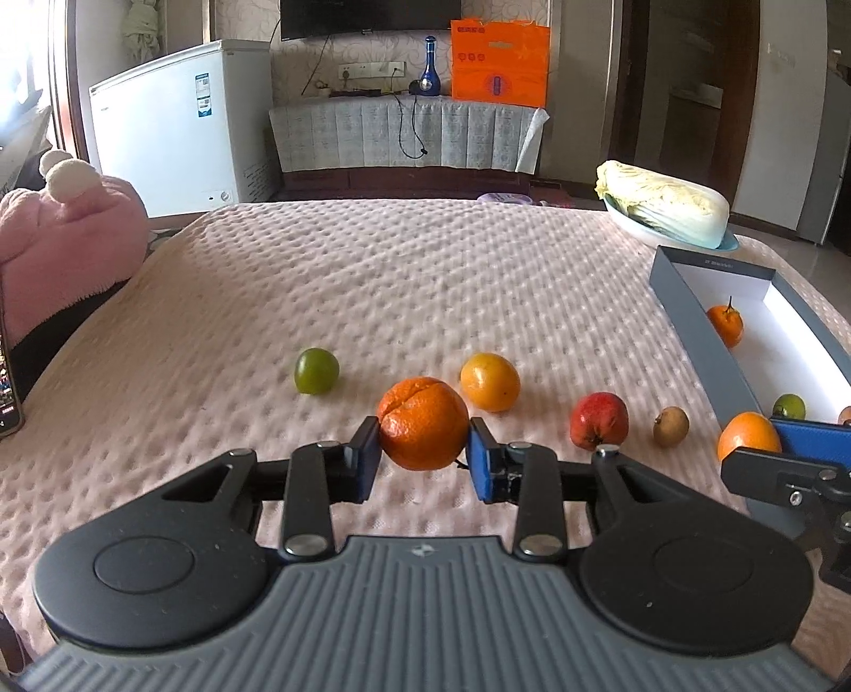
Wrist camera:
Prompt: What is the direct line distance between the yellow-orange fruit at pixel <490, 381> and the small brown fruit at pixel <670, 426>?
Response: 11.5 cm.

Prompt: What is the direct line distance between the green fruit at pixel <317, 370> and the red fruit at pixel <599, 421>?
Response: 16.4 cm.

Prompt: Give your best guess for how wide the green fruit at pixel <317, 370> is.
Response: 2.8 cm.

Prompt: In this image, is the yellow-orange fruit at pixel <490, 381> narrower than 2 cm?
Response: No.

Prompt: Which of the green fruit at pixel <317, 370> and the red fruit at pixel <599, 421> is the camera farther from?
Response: The green fruit.

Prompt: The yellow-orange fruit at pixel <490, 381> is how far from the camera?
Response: 22.2 cm.

